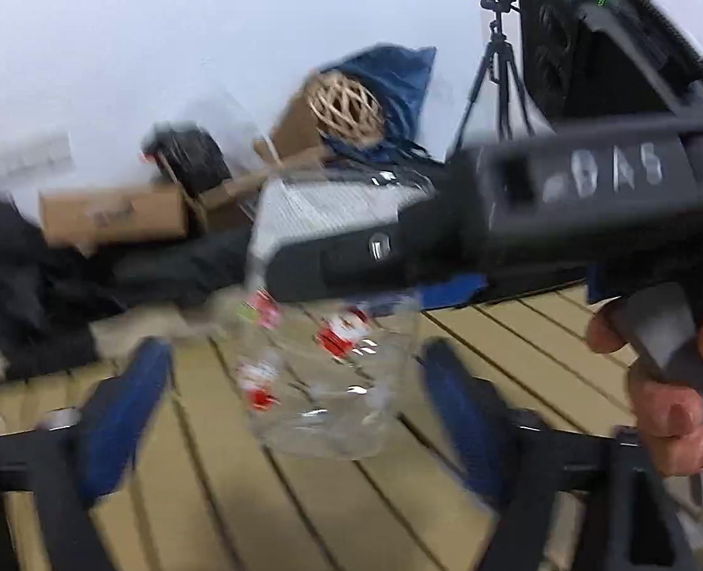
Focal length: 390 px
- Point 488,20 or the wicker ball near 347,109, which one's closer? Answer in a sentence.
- Depth-wise, of the wicker ball near 347,109 and point 488,20, the nearer is the wicker ball near 347,109.
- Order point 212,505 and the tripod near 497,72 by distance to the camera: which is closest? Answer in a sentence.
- Of point 212,505 and the tripod near 497,72, nearest the camera position is point 212,505.
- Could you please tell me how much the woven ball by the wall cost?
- I can't tell what it cost from the photo.
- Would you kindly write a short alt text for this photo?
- Clear cup with Santa designs near a gripper
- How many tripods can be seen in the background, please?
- There is one tripod in the background.
